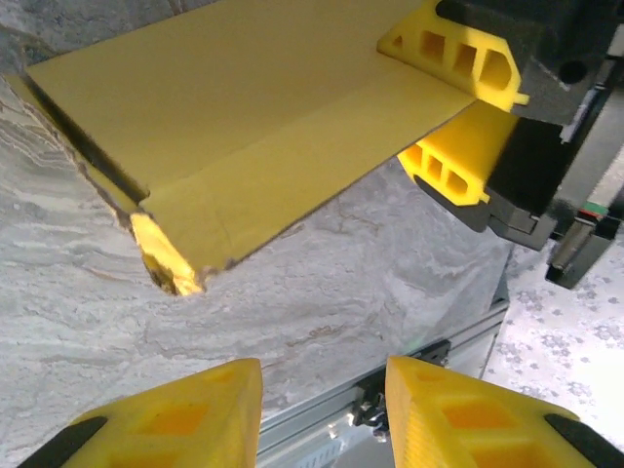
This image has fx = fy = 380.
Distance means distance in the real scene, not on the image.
> how far is it the point at (478, 251) to the point at (295, 406)
Roughly is fine.
~33 centimetres
> Checking: how far is the point at (221, 291) from the point at (332, 418)? Roughly is fine.
~27 centimetres
> For the log: distance between the point at (262, 70) and the point at (91, 105)? Roughly is fine.
~6 centimetres
> Which would the camera see as farther away: the point at (91, 105) or the point at (332, 418)?
the point at (332, 418)
